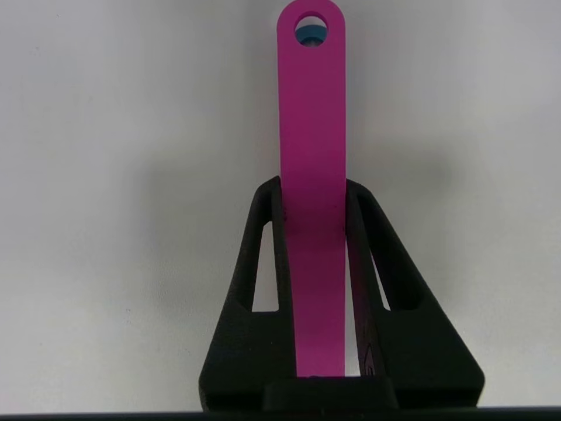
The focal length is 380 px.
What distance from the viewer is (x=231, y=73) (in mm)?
123

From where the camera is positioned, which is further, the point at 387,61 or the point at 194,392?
the point at 194,392

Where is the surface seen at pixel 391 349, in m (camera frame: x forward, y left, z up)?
(0.070, -0.021, -0.026)

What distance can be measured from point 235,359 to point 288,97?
6.8 centimetres

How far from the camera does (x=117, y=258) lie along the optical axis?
134 mm

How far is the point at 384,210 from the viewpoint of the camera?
129 mm

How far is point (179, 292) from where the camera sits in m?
0.135

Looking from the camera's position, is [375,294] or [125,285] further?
[125,285]

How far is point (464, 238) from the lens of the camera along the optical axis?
130 mm

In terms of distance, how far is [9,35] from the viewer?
122mm

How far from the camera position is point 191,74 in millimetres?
123

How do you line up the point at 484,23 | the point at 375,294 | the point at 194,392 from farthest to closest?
the point at 194,392
the point at 484,23
the point at 375,294

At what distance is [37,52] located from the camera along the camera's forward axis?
123 mm

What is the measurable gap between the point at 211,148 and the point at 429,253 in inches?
3.28

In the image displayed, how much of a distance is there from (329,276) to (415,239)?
3.6cm

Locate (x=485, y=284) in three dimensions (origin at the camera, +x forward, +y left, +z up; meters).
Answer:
(0.132, -0.073, -0.026)

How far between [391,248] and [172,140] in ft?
0.258

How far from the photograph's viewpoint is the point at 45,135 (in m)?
0.127

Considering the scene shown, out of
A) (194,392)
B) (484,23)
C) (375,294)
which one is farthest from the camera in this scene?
(194,392)

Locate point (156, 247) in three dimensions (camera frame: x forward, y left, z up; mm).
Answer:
(133, 43, -13)

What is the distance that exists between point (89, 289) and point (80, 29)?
88 millimetres

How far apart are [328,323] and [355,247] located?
36mm
